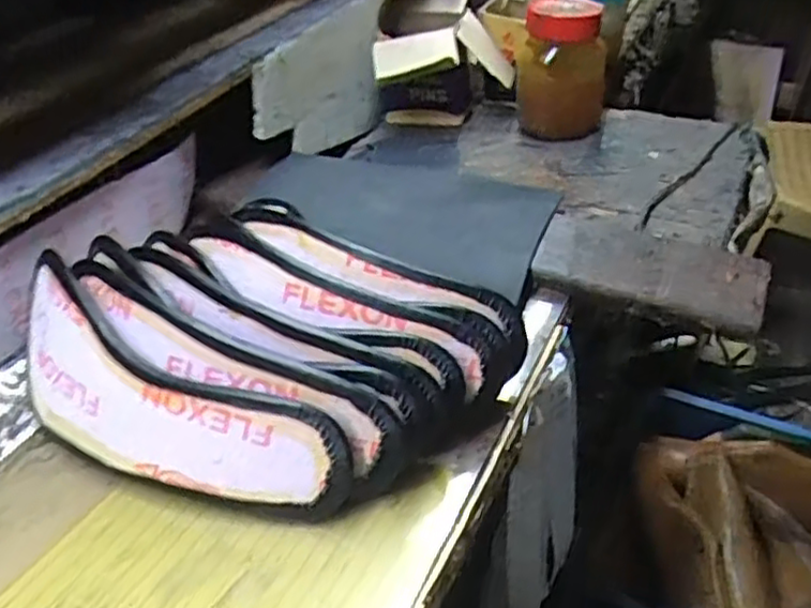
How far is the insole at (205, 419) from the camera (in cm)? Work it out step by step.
Edges: (30, 311), (346, 502)
True size: about 18.3 cm
Size in the image = sqrt((346 - 30)^2 + (502 - 311)^2) = 369 px
Focal length: about 750 px
Depth = focal length * true size / size in the image = 750 * 18.3 / 369 = 37.2 cm
